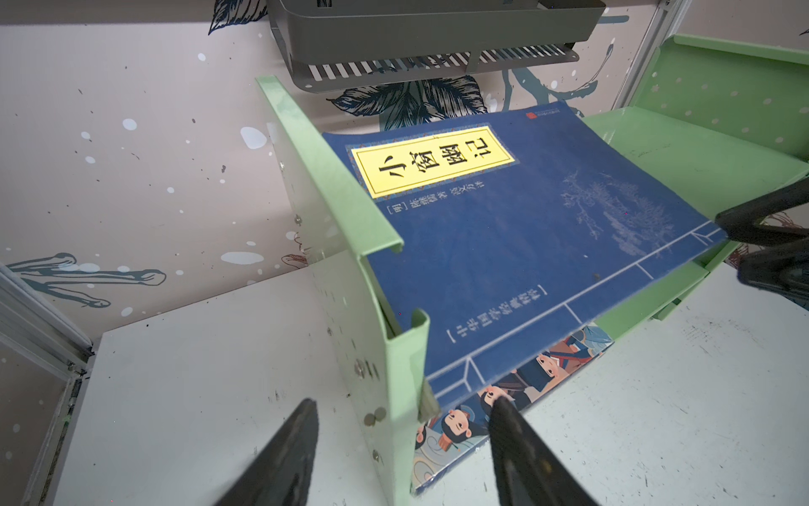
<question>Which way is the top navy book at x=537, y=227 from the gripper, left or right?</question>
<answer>right</answer>
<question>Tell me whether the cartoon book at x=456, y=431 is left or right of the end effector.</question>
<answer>right</answer>
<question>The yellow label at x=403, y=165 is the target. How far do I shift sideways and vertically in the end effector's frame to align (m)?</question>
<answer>right 0.002 / up 0.056</answer>
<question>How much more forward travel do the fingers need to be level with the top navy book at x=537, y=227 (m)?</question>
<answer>0.067</answer>
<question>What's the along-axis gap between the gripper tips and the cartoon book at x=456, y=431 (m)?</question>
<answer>0.080</answer>
